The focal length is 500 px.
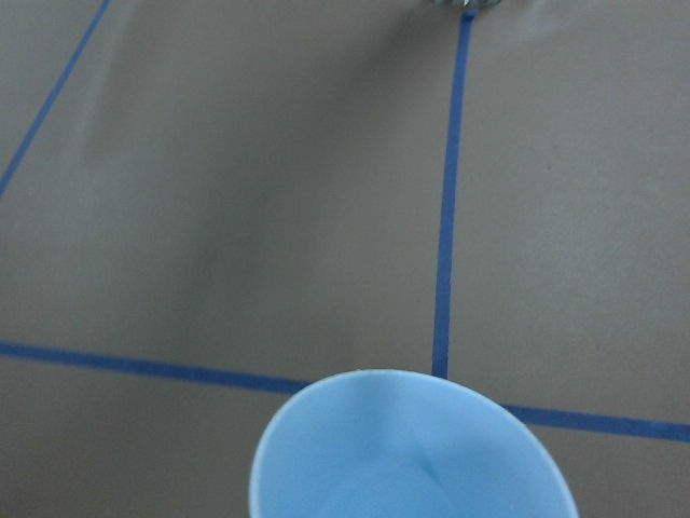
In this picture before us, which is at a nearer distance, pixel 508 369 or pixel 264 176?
pixel 508 369

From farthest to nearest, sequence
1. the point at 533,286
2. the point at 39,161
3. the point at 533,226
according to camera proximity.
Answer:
the point at 39,161 → the point at 533,226 → the point at 533,286

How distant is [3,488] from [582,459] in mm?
365

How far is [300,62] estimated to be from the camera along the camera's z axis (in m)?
0.478

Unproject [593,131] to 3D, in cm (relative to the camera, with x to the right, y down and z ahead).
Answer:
(19.7, -10.0, 39.5)

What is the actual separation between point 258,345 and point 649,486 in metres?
0.250

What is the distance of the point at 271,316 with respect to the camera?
35.6cm

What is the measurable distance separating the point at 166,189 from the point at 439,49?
278 millimetres

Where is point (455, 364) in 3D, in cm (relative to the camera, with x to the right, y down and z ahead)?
(7.1, 6.9, 32.2)

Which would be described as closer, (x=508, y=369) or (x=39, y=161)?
(x=508, y=369)

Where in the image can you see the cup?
(416,447)

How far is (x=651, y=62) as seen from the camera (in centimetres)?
42.0

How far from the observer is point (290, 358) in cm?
33.9

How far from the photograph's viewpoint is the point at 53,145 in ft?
1.548

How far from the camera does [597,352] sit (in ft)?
1.026

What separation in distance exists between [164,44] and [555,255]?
1.436 ft

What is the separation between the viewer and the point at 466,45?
18.07 inches

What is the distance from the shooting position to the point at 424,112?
427 millimetres
